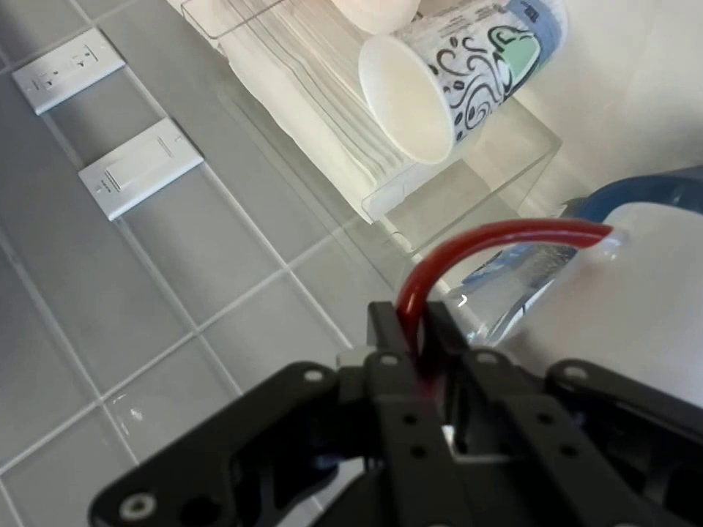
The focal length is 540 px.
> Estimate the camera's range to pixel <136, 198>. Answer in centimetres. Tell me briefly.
The z-distance from the camera to pixel <136, 198> is 53 cm.
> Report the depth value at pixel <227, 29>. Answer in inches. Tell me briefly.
The distance between the lens and pixel <227, 29> is 19 in.
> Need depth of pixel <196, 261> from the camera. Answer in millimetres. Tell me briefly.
The estimated depth of pixel <196, 261> from the camera is 512 mm.
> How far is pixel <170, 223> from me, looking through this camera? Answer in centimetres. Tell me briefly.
The depth of pixel <170, 223> is 53 cm.
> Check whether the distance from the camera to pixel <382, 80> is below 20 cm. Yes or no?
no
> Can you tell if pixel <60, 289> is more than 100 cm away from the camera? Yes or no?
no
